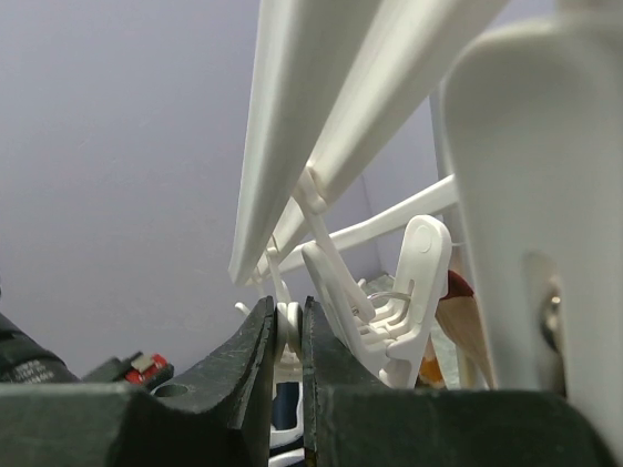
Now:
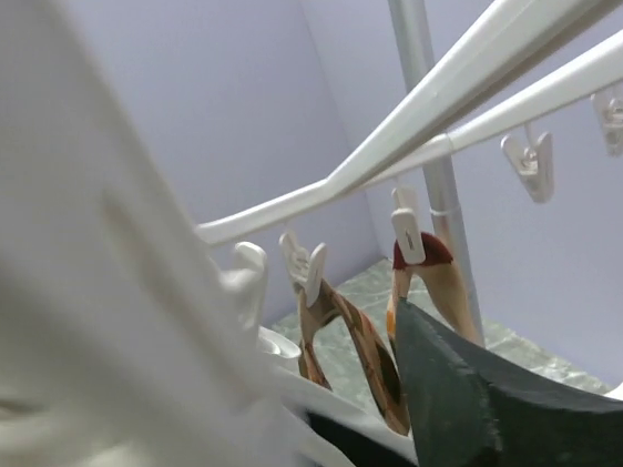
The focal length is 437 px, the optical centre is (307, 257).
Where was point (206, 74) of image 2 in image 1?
[221, 85]
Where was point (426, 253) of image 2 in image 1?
moved
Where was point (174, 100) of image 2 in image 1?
[189, 108]
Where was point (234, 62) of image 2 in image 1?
[248, 76]
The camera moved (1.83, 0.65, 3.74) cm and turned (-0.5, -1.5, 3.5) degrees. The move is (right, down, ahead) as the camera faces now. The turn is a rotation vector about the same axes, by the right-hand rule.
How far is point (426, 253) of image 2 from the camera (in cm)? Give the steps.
Same point in image 1: it moved, so can't triangulate
Depth ≈ 27.8 cm
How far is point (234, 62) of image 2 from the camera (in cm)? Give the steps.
Same point in image 1: (248, 76)
Lens distortion: small
Without the rotation = (248, 76) rotated by (0.5, 1.5, -3.5) degrees = (248, 76)
Disparity in x = 248 - 234 = 14 px
Pixels from centre = 248 - 307 = -59 px
Depth = (focal length · move right - pixels from centre · move ahead) / disparity = (437 · 1.83 - (-59) · 3.74) / 14 = (799.71 - (-220.66)) / 14 = 1020.37 / 14 = 72.9 cm
